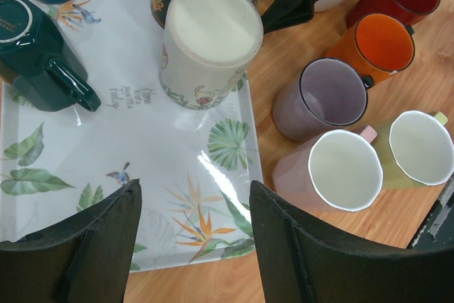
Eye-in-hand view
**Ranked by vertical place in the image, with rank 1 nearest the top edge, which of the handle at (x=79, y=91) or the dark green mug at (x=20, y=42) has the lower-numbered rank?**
the dark green mug

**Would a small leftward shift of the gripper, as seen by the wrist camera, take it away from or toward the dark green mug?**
toward

